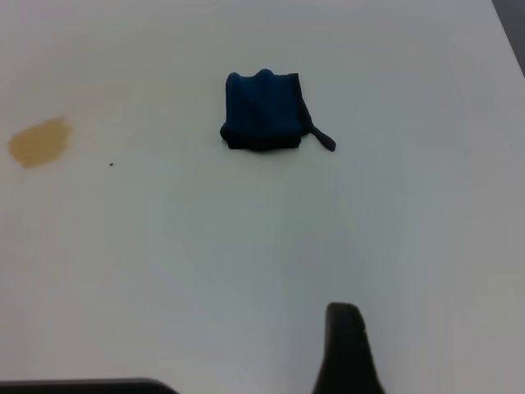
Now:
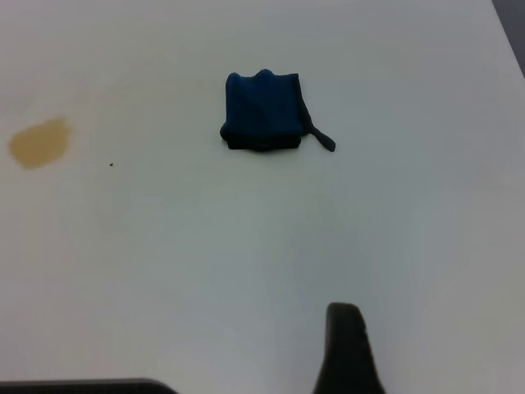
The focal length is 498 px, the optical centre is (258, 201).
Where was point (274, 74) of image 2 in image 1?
[274, 74]
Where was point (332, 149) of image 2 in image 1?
[332, 149]
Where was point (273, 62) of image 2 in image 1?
[272, 62]
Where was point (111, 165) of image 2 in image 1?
[110, 165]
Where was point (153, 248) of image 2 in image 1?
[153, 248]
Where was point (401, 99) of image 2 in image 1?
[401, 99]
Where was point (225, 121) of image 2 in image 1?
[225, 121]
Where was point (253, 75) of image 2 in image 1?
[253, 75]
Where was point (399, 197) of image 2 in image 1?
[399, 197]
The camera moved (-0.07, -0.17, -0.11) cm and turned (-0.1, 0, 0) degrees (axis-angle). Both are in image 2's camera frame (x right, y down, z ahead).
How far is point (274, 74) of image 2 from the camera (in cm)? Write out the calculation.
In image 1: (274, 74)
Lens distortion: small
Without the rotation = (274, 74) rotated by (0.1, 0, 0) degrees = (274, 73)
Shift in y = 73 - 74 = -1 px, too small to triangulate
Depth by eye ≈ 65.1 cm
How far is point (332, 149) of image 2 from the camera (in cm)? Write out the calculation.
In image 1: (332, 149)
Lens distortion: small
Without the rotation = (332, 149) rotated by (0.1, 0, 0) degrees = (332, 148)
Shift in y = 148 - 149 = -1 px, too small to triangulate
Depth by eye ≈ 58.4 cm
